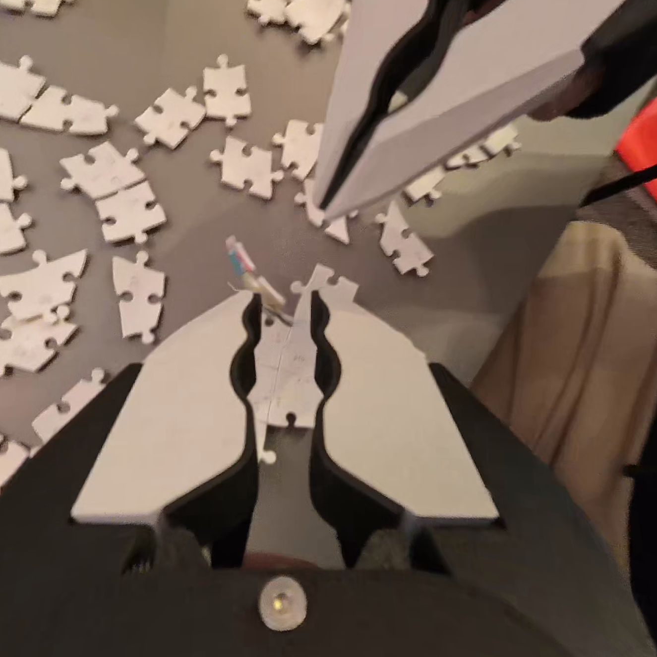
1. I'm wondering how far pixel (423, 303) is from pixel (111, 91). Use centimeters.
About 20.8 centimeters.
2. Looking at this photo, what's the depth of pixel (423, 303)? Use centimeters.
About 24.1 centimeters.
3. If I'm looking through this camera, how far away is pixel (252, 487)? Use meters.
About 0.074 meters.
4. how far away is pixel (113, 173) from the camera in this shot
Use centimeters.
About 19.3 centimeters.
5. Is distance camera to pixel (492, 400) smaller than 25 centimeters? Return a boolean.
False
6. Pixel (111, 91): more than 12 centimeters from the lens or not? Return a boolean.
True
